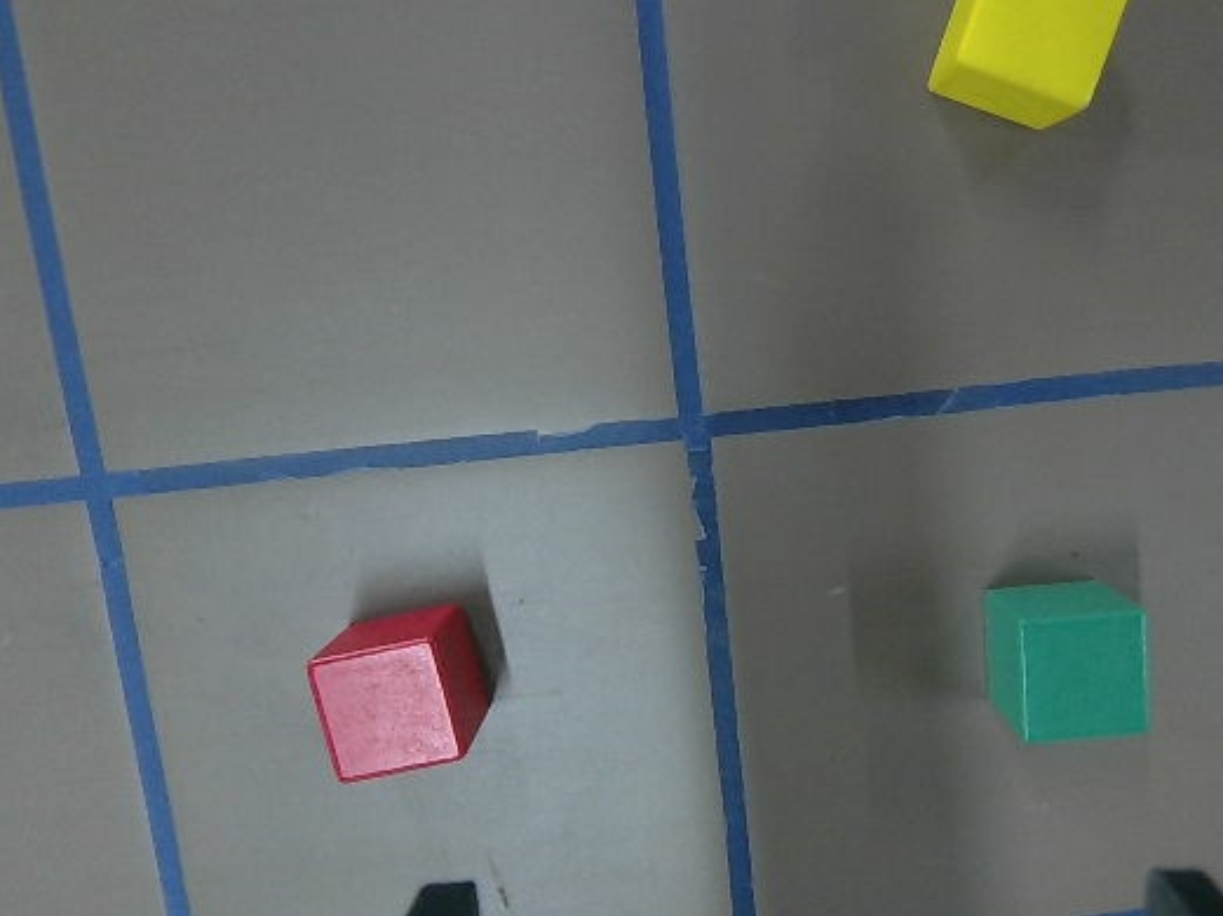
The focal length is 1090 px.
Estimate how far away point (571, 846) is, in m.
0.469
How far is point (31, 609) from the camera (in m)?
0.442
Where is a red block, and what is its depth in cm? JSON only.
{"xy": [397, 682], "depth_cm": 39.7}
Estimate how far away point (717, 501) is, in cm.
44.5
